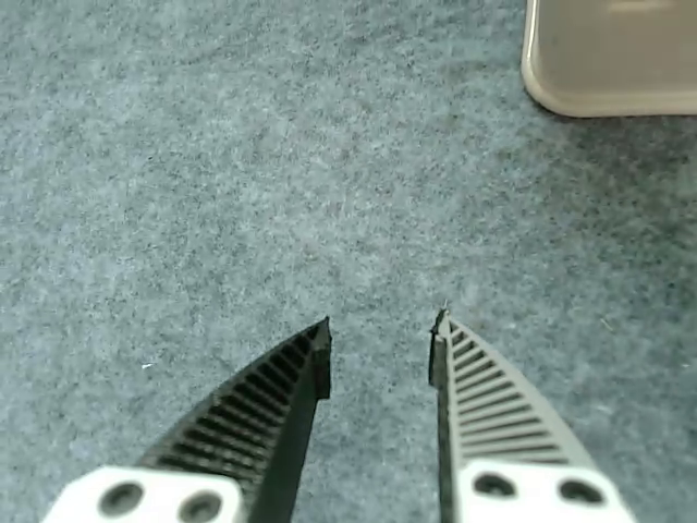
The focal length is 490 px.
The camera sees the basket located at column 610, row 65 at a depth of 5.0 inches.
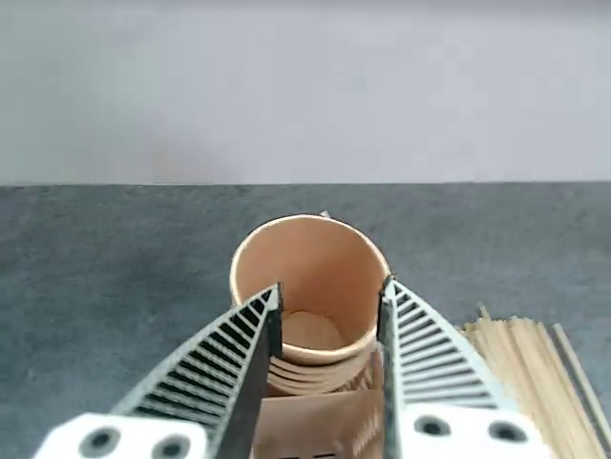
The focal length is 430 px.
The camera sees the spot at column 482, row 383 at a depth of 3.4 inches.
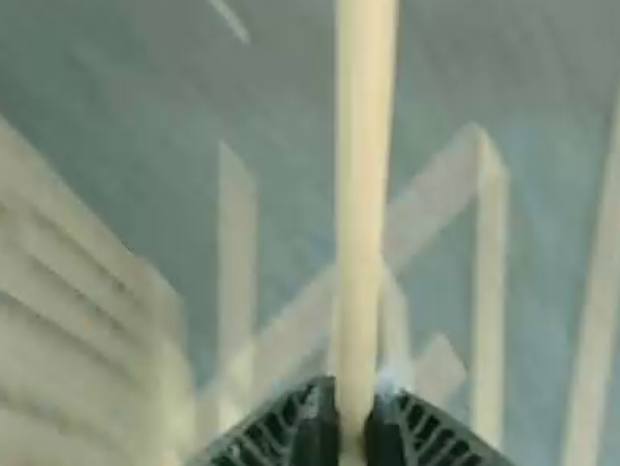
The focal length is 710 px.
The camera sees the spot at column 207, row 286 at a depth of 14.7 inches.
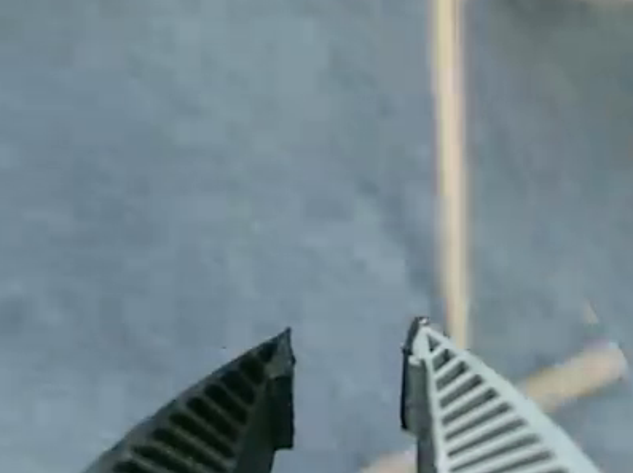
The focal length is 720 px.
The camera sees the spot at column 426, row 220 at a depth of 10.1 inches.
